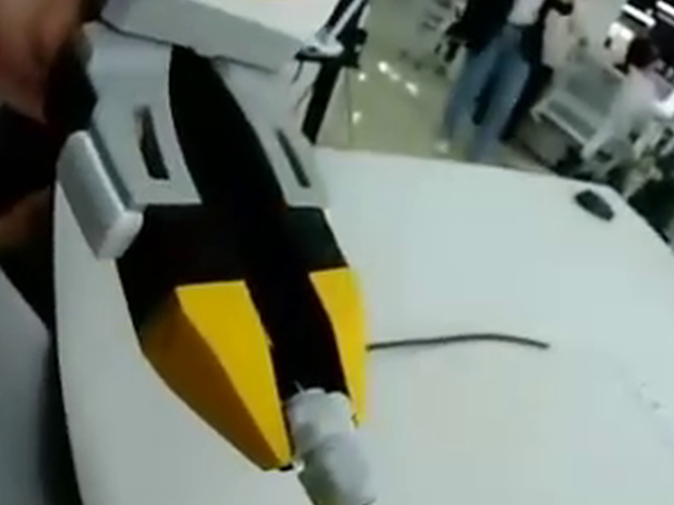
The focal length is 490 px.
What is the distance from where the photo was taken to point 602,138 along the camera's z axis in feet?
8.033

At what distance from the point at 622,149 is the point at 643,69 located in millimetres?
554

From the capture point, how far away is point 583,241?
0.776m

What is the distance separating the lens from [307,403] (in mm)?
120

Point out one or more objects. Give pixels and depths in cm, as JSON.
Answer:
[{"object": "gland", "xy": [323, 451], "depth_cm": 11.4}]

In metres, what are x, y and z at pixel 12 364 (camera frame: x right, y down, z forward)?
(-0.220, 0.071, 0.267)

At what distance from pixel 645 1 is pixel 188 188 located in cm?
600.4

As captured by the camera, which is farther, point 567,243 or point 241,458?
point 567,243

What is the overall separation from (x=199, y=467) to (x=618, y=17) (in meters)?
5.812

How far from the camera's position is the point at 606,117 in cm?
239.0

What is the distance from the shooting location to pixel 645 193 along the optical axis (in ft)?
7.137

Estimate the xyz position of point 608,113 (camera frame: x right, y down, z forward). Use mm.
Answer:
(1537, -827, 2377)

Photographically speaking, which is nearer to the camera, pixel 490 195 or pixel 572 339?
pixel 572 339

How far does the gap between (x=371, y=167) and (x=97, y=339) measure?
18.27 inches

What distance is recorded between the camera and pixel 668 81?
2.743 meters

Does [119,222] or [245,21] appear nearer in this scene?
[119,222]

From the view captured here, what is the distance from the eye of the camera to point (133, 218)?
0.364 ft

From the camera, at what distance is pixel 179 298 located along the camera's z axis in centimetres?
10.7
